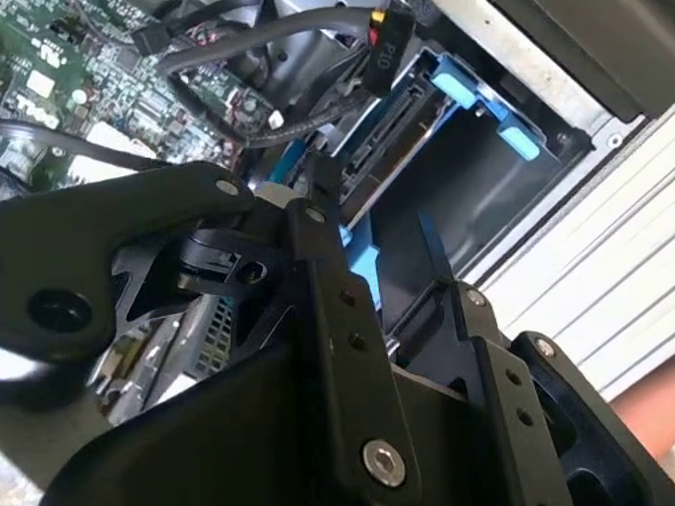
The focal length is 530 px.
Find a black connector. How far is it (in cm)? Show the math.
Location: (391, 38)
Opposite edges: (370, 92), (400, 12)
Size in the image = sqrt((400 - 370)^2 + (92 - 12)^2) = 85 px
True size: about 2.2 cm
Distance = focal length * true size / size in the image = 530 * 2.2 / 85 = 13.7 cm
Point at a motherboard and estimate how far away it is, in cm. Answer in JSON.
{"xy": [8, 52], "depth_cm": 30.7}
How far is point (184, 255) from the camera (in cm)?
10.0
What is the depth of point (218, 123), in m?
0.188
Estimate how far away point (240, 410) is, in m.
0.070
